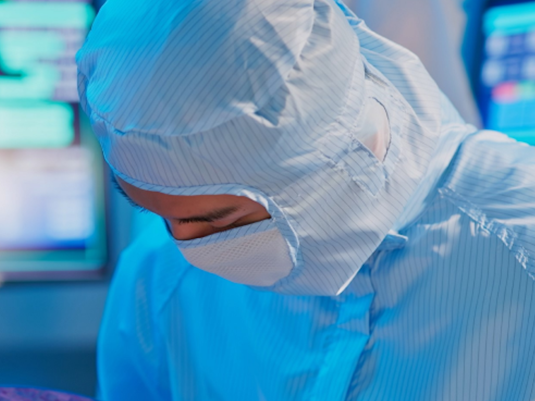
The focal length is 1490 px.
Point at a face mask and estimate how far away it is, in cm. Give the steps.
Position in the image: (242, 254)
Endpoints: (180, 251), (293, 259)
Span in pixels = √((293 − 180)² + (259 − 251)²) = 113 px
Physical span ≈ 8.6 cm
Distance = focal length × physical span / span in pixels = 1490 × 8.6 / 113 = 113.4 cm
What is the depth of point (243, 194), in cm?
108.5
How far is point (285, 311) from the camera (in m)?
1.270
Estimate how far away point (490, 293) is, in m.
1.154
